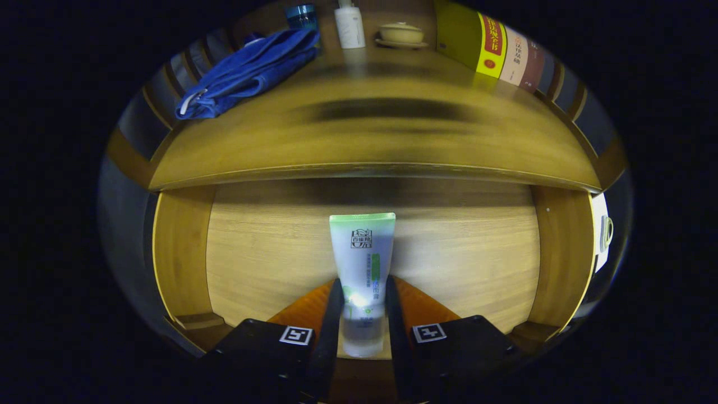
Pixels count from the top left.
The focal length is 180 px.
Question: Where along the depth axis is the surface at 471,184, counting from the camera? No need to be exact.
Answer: 0.18 meters

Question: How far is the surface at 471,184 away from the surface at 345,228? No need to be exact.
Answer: 0.15 meters

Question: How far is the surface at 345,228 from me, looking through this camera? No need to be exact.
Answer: 0.11 meters

